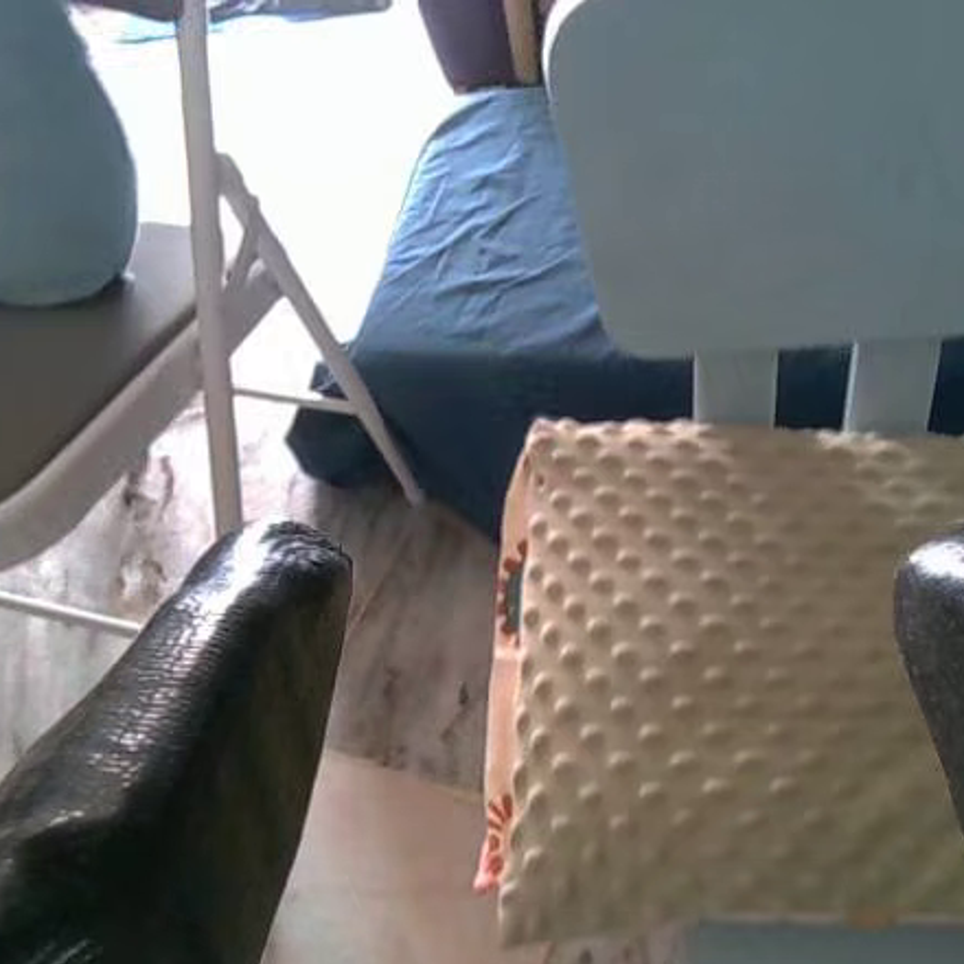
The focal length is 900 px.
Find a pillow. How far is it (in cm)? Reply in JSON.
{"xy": [778, 660], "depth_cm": 42.2}
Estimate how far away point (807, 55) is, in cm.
40.6
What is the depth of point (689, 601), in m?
0.44
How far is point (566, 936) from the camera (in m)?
0.41
